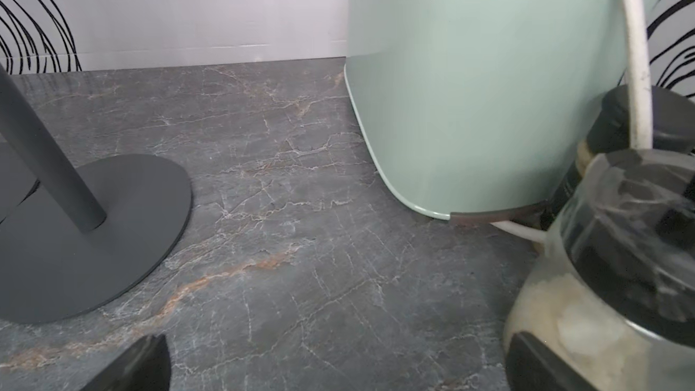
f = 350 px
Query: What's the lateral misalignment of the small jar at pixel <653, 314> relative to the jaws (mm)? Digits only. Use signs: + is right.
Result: 98
